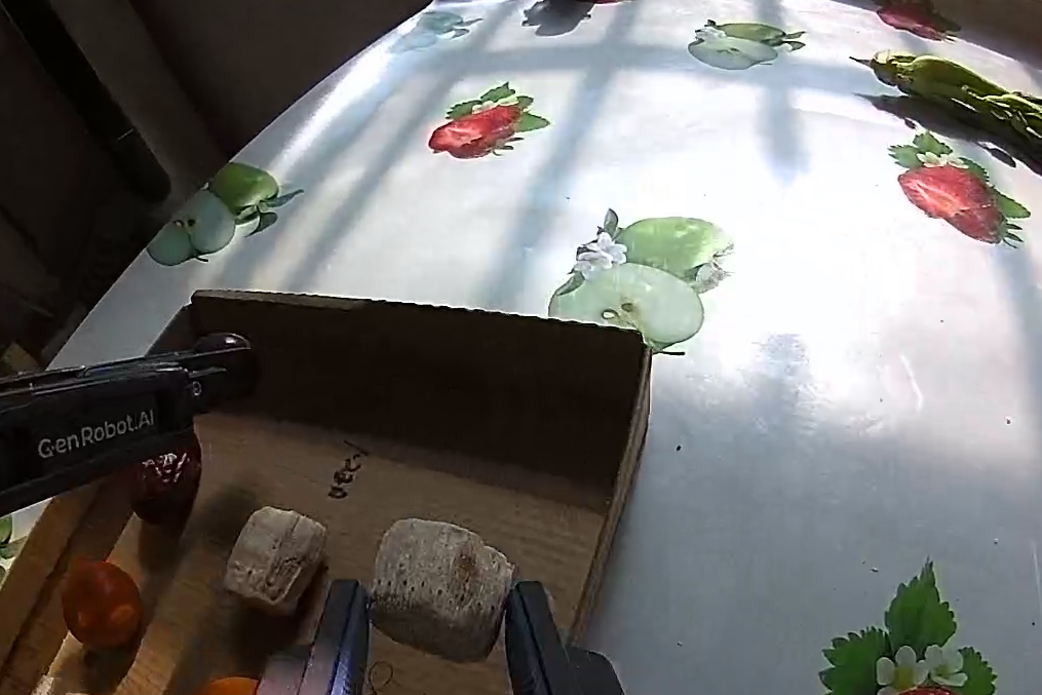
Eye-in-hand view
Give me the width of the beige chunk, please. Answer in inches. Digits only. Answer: 1.1
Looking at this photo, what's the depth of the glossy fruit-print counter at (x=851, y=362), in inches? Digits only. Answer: 7.1
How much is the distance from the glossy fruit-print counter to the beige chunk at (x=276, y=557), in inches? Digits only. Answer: 7.9
